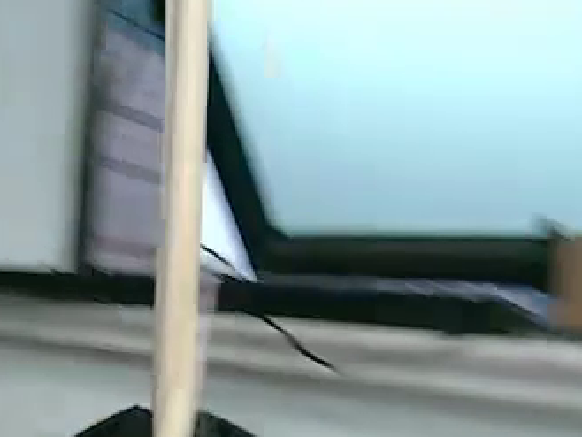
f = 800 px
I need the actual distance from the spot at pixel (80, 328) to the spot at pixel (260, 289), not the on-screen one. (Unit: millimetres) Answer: 165 mm.
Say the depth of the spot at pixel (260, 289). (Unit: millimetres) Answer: 518 mm.
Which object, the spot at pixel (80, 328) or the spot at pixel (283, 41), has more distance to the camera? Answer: The spot at pixel (283, 41).
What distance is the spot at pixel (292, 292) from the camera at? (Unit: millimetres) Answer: 505 mm.
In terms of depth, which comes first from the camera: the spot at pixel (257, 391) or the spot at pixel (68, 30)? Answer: The spot at pixel (257, 391).
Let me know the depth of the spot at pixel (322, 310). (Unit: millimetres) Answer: 492 mm.
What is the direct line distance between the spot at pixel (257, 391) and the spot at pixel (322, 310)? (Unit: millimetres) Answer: 86 mm.
